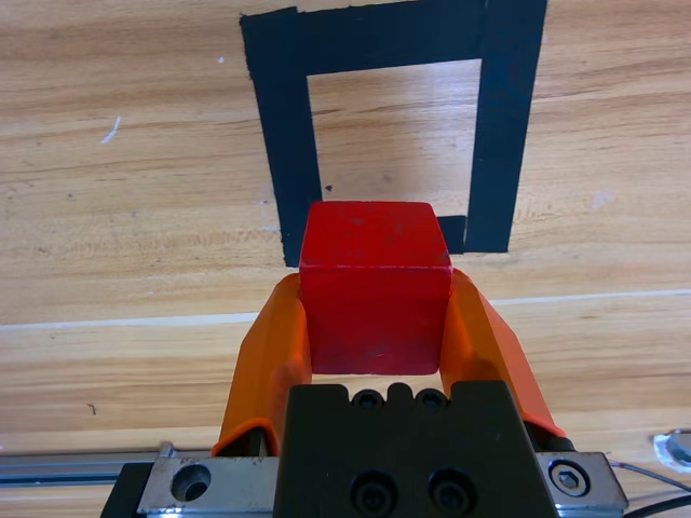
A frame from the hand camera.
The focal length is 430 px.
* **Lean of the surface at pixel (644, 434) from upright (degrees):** 90°
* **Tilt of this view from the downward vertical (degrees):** 33°
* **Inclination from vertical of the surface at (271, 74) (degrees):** 90°
